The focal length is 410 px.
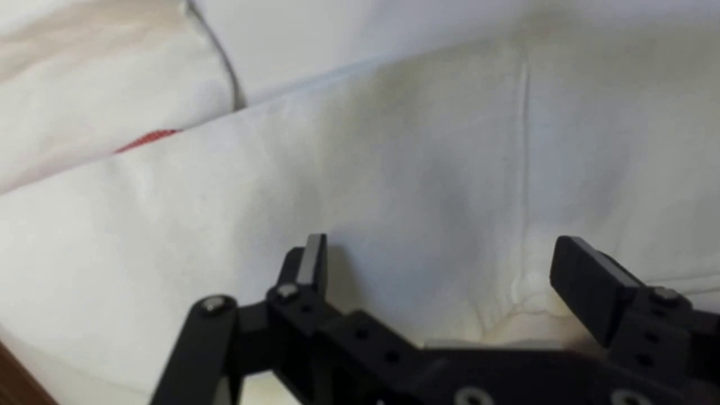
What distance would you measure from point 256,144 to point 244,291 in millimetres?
63

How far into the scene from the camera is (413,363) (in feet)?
0.271

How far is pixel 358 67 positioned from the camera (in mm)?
165

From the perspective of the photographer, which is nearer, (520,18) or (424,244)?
(520,18)

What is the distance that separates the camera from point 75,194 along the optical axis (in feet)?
0.548

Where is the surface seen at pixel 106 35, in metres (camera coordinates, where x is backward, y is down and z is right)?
(-0.165, -0.067, -0.101)

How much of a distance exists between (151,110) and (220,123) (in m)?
0.039

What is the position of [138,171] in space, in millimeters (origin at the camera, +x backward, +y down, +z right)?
(-166, -13, -89)

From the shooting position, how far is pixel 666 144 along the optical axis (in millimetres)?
177

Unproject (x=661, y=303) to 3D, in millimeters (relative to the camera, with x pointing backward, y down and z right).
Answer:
(-111, 27, 81)

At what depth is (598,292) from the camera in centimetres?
13.0

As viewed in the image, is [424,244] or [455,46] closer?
[455,46]

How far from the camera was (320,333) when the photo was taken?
9.4 cm

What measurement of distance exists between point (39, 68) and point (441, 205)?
0.179m

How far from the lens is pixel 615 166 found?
0.594 ft

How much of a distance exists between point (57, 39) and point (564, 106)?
8.20 inches

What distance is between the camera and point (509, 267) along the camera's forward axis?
0.206 m

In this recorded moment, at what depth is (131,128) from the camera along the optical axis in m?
0.181

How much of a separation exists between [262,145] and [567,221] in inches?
5.62

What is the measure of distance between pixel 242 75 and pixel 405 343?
13.3cm
